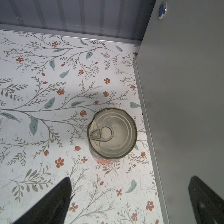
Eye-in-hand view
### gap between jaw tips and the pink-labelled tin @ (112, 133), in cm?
9.7 centimetres

